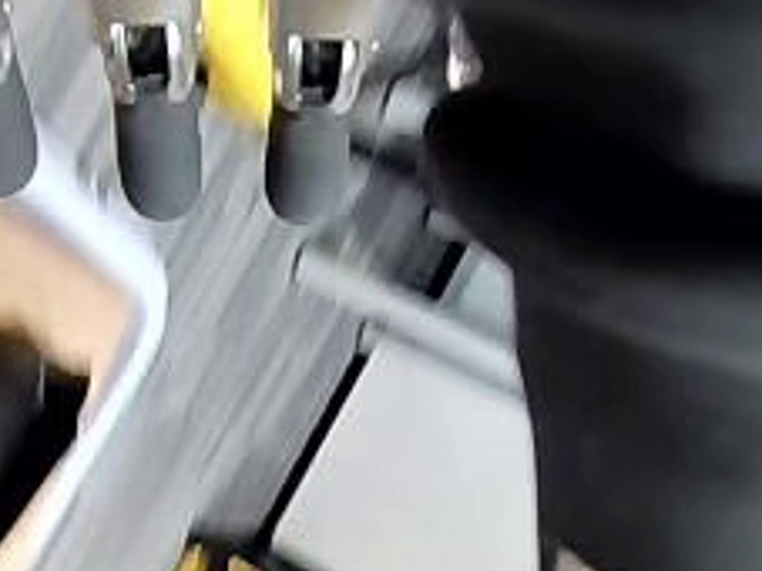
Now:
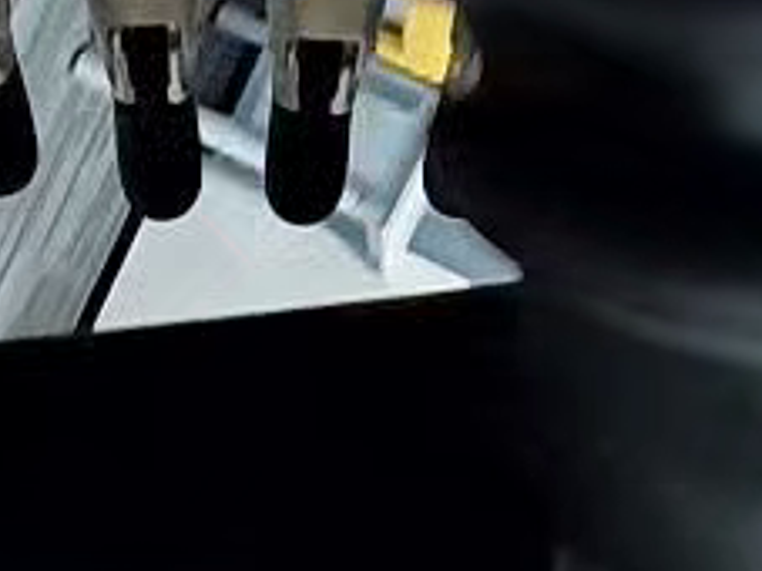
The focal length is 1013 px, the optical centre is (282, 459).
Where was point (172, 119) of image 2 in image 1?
on the gripper
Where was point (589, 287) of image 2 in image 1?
on the gripper
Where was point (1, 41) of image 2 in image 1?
on the gripper
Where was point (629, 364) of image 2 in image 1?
on the gripper
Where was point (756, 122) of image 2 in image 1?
on the gripper
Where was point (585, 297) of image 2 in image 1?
on the gripper
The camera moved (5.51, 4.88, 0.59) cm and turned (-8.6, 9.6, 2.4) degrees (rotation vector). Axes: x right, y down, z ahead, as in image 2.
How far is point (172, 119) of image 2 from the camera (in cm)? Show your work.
Same point in image 1: it moves with the camera, so can't triangulate
Estimated depth: about 20.3 cm
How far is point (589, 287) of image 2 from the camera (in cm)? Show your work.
Same point in image 1: it moves with the camera, so can't triangulate
Estimated depth: about 7.2 cm
